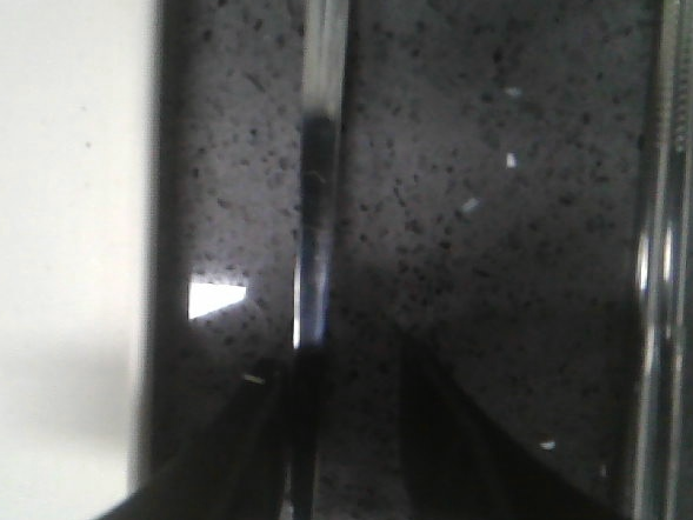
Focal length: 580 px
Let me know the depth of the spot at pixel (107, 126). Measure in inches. 4.7
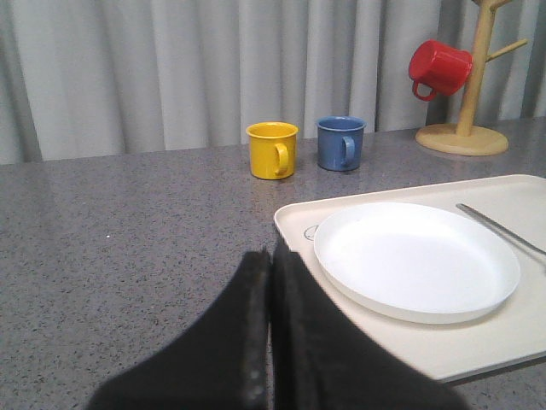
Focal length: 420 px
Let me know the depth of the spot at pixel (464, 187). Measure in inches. 22.2
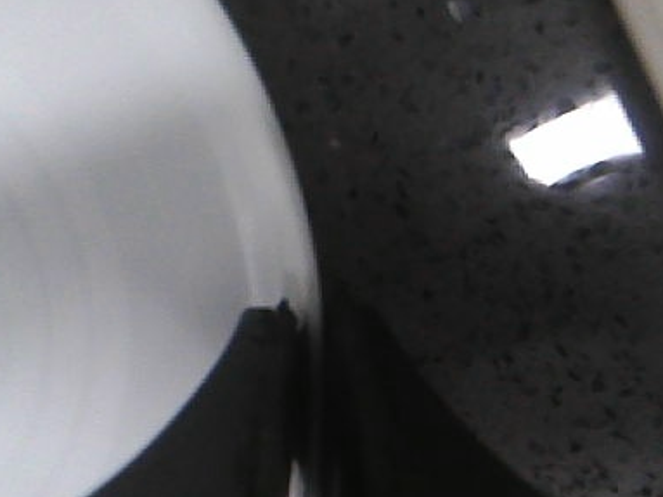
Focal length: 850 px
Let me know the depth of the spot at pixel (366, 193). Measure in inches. 4.9
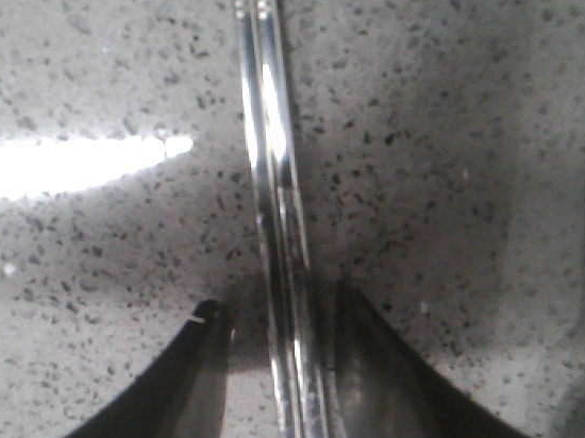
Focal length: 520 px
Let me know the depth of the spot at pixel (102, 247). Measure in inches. 4.7
